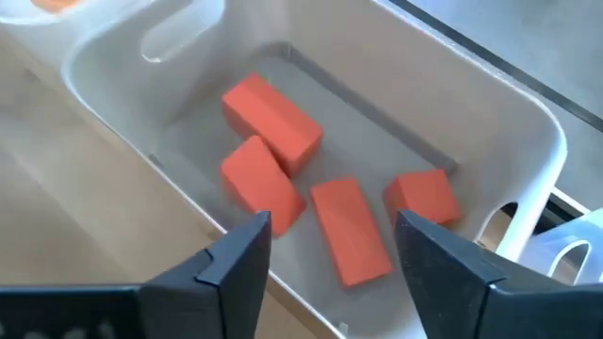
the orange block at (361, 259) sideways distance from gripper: right 0.02 m
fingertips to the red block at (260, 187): 0.07 m
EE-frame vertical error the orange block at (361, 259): down 0.05 m
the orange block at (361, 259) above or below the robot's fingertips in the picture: below
